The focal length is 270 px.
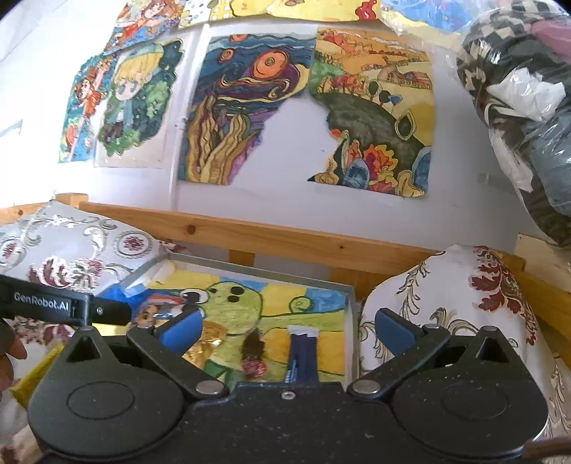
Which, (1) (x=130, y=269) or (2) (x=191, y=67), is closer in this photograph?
(1) (x=130, y=269)

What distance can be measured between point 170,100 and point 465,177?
2.235ft

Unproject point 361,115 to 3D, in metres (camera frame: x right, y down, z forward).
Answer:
(0.143, -0.257, 0.467)

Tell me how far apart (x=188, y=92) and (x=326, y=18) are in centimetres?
35.8

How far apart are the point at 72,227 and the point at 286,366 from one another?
0.442m

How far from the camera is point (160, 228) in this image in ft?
1.650

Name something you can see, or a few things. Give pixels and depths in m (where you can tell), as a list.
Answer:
- dark blue stick packet (303, 353): 0.289 m
- red-and-clear packet (153, 311)
- small dark brown snack (253, 353): 0.301 m
- gold foil packet (209, 348): 0.309 m
- grey-rimmed tray (352, 303): 0.398 m

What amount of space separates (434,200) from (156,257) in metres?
0.550

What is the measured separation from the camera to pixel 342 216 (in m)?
0.512

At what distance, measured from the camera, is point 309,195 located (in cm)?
51.6

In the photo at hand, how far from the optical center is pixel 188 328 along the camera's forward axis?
110 mm

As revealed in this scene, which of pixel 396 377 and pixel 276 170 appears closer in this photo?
pixel 396 377

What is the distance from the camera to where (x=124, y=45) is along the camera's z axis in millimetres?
497

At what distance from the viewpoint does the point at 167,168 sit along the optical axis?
0.549 meters

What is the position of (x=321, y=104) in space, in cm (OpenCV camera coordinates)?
(6.4, -28.1, 47.6)

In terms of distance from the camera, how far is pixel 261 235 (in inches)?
18.64

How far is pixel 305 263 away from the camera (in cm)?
47.1

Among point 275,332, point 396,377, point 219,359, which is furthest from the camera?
point 275,332
